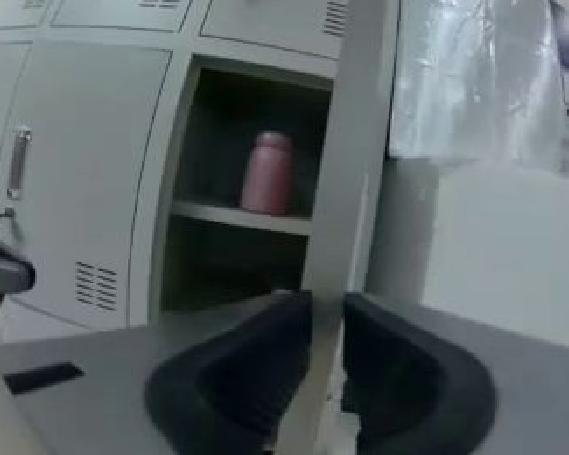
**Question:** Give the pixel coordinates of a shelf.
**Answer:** (231, 219)

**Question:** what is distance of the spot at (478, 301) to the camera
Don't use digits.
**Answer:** thirty-one centimetres

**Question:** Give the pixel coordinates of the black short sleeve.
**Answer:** not in the image

